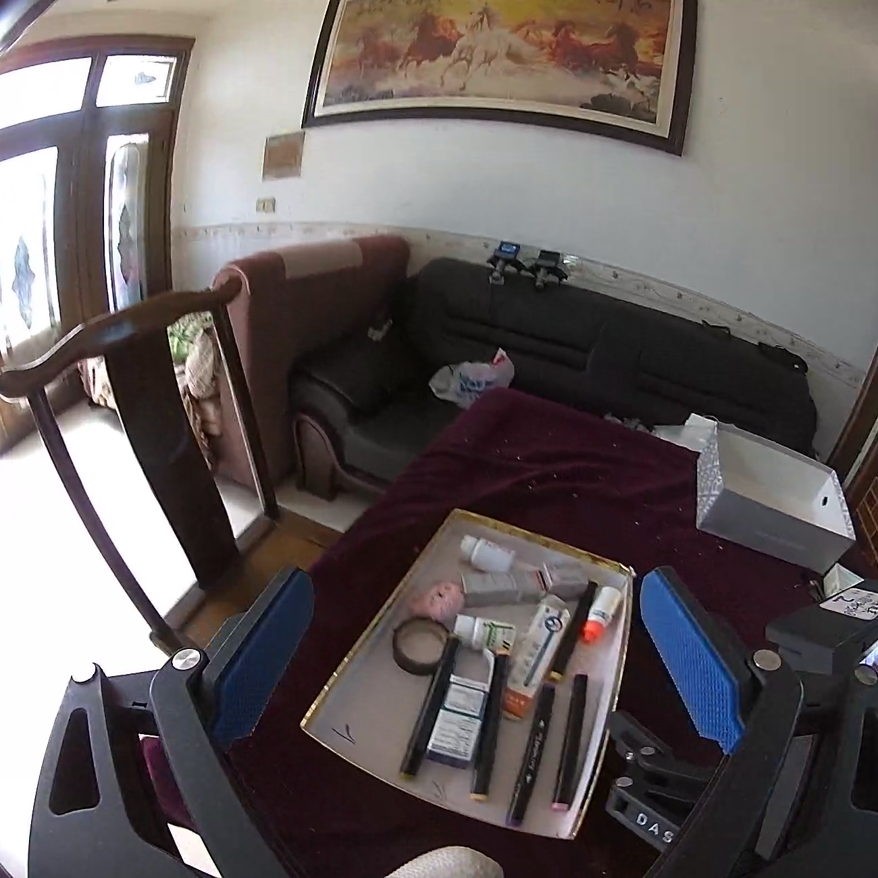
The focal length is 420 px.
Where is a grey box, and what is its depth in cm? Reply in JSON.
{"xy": [746, 479], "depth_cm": 65.5}
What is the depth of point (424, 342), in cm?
165.3
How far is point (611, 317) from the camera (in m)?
1.490
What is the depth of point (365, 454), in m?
1.354
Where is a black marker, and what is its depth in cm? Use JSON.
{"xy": [539, 724], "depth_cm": 30.7}
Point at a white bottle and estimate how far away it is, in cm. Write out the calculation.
Location: (483, 556)
Opposite edges: (459, 545), (511, 566)
Span in the image = √((511 − 459)² + (566 − 545)²) = 56 px
Actual span ≈ 6.1 cm
Distance = focal length × actual span / span in the image = 420 × 6.1 / 56 = 45.8 cm
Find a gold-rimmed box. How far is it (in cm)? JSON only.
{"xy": [363, 714], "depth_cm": 30.2}
